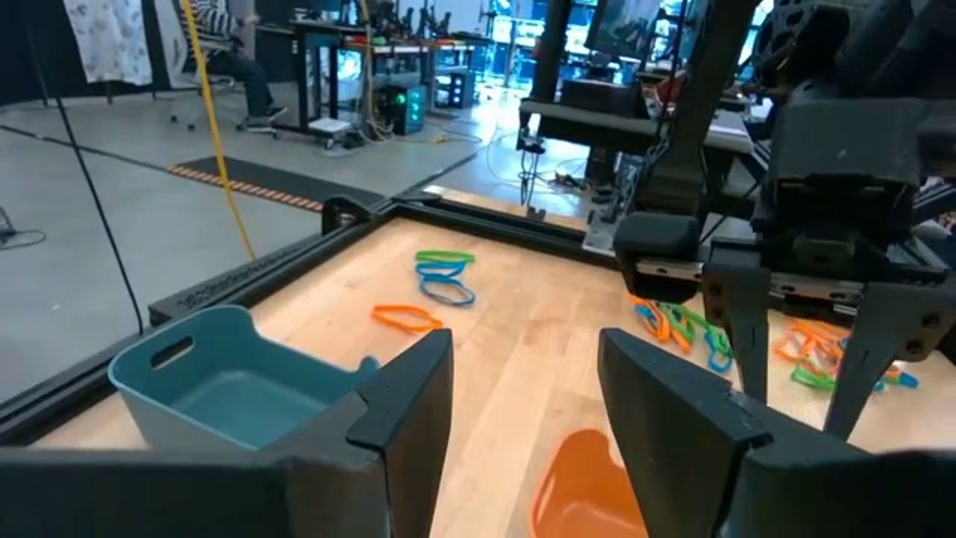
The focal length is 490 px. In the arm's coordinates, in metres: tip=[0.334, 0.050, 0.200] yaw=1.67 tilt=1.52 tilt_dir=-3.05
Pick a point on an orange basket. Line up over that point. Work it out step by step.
Orange basket: at (586, 502)
Spot straight below the gripper: below the image
Error right in the image ~ 0.080 m
Error up in the image ~ 0.133 m
Image right, in the arm's axes = (cos(yaw), sin(yaw)) = (cos(1.67), sin(1.67)) = (-0.099, 0.995)
Image up, in the arm's axes = (-sin(yaw), cos(yaw)) = (-0.995, -0.099)
Move = error right * image right + error up * image up = 0.080 * (-0.099, 0.995) + 0.133 * (-0.995, -0.099) = (-0.140, 0.066) m
Goal = tip + move = (0.334, 0.050) + (-0.140, 0.066) = (0.194, 0.116) m
Distance to move = sqrt((-0.140)**2 + 0.066**2) = 0.155 m
Already lined up (within 0.02 m)? 0.155 >= 0.02, so no
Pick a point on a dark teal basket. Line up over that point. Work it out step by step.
Dark teal basket: at (220, 389)
Spot straight below the gripper: below the image
Error right in the image ~ -0.187 m
Error up in the image ~ 0.207 m
Image right, in the arm's axes = (cos(yaw), sin(yaw)) = (cos(1.67), sin(1.67)) = (-0.099, 0.995)
Image up, in the arm's axes = (-sin(yaw), cos(yaw)) = (-0.995, -0.099)
Move = error right * image right + error up * image up = -0.187 * (-0.099, 0.995) + 0.207 * (-0.995, -0.099) = (-0.187, -0.207) m
Goal = tip + move = (0.334, 0.050) + (-0.187, -0.207) = (0.147, -0.157) m
Distance to move = sqrt((-0.187)**2 + (-0.207)**2) = 0.279 m
Already lined up (within 0.02 m)? 0.279 >= 0.02, so no
